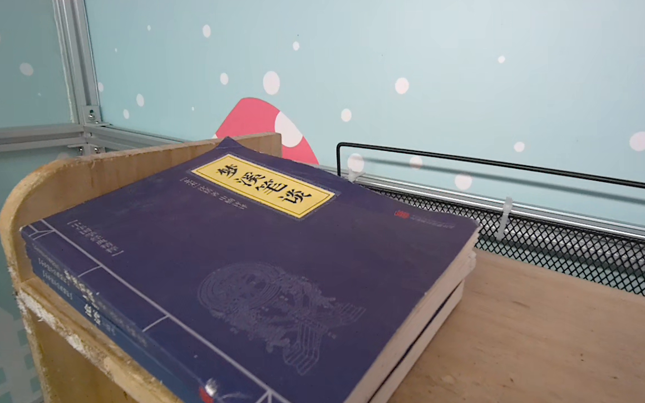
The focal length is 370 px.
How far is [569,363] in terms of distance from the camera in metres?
0.151

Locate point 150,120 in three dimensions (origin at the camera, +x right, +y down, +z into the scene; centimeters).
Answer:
(-28.4, -12.4, 64.8)

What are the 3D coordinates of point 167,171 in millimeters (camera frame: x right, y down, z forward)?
(-96, -17, 241)

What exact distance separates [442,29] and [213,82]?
12.97 inches

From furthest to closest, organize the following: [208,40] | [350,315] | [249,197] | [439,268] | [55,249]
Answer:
[208,40]
[249,197]
[55,249]
[439,268]
[350,315]

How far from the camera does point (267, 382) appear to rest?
108 millimetres

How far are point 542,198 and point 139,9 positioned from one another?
615mm

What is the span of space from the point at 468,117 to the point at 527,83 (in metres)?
0.060

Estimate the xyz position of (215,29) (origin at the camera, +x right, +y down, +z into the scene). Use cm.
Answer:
(-14.6, -22.1, 53.9)

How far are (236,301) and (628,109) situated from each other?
364 mm

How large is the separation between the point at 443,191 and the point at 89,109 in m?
0.633

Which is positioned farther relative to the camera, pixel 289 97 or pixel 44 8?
pixel 44 8

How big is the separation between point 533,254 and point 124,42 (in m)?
0.659

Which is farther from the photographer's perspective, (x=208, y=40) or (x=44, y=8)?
(x=44, y=8)

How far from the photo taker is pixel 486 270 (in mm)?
224

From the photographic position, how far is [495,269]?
226 mm

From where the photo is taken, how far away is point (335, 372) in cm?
10.9

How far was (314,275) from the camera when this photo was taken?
0.149 m

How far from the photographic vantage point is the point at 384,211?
192mm

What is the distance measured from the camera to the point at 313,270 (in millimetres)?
152

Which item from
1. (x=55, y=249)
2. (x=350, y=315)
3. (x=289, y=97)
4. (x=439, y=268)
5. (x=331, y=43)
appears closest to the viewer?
(x=350, y=315)

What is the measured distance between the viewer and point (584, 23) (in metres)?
0.323

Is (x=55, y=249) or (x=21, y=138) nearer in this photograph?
(x=55, y=249)
